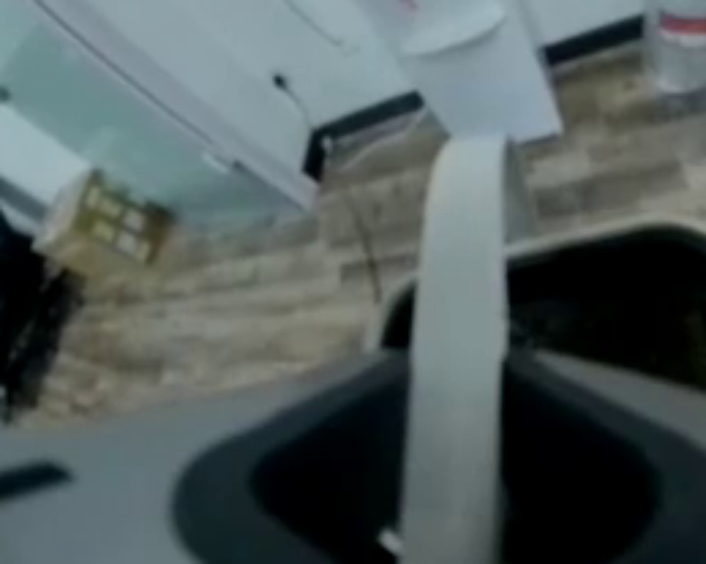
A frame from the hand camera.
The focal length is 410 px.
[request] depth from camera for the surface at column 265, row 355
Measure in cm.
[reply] 133.5 cm.
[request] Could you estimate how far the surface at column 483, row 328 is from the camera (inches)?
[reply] 4.1 in.
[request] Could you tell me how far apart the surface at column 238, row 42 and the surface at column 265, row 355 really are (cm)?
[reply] 94.8 cm.
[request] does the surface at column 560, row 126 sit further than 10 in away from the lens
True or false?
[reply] True.
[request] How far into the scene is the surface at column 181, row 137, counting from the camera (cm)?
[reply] 113.9 cm.
